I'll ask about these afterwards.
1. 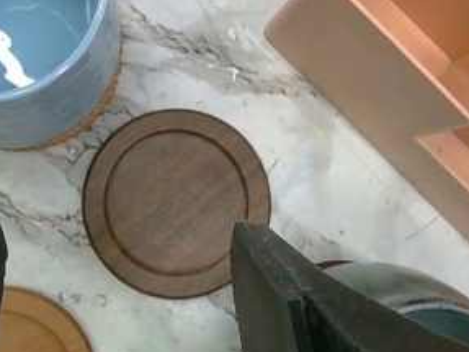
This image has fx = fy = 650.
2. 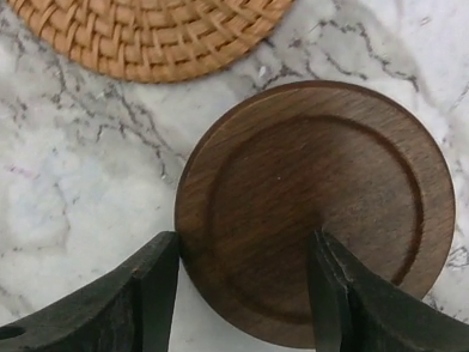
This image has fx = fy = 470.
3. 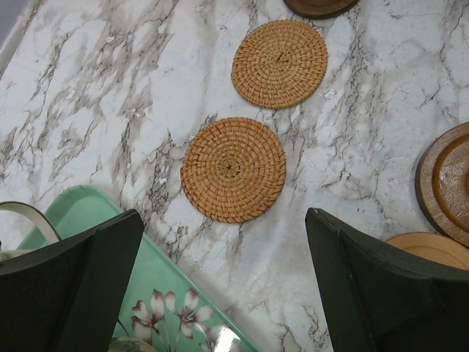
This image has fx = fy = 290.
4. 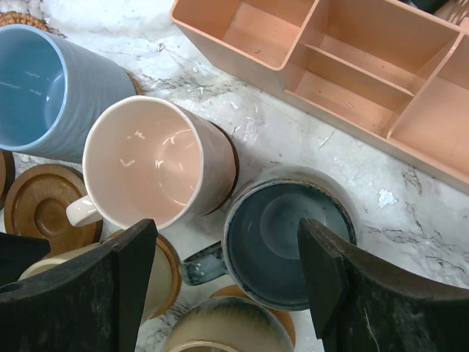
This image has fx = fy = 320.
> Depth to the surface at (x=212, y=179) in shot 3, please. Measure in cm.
28.9 centimeters
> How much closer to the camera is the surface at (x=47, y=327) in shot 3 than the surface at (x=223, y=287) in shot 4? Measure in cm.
21.8 centimeters
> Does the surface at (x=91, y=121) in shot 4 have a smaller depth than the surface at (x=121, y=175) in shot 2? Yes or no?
no
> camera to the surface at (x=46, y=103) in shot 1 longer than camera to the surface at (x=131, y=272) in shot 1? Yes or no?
no
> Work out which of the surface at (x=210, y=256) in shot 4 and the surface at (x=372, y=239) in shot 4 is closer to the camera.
the surface at (x=210, y=256) in shot 4
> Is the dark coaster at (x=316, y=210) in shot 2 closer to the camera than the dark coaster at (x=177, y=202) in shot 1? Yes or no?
yes
